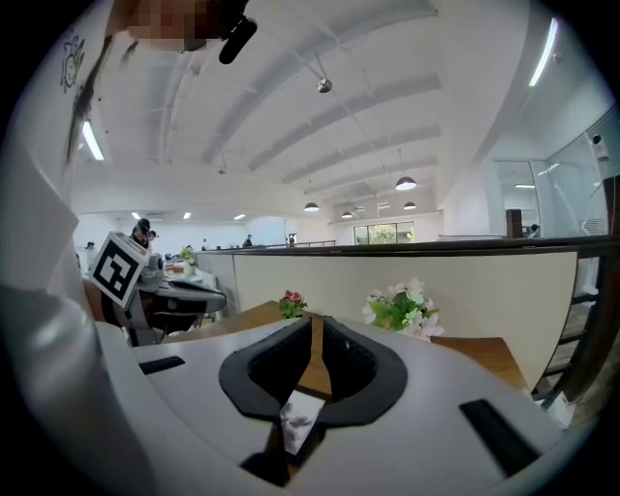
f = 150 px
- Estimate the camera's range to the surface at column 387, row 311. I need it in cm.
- 30.9 cm
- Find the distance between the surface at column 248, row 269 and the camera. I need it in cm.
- 92.8 cm
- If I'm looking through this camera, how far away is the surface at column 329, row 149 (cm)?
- 350.1 cm
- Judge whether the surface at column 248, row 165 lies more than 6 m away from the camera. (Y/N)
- N
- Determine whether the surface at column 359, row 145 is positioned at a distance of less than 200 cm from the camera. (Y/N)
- N
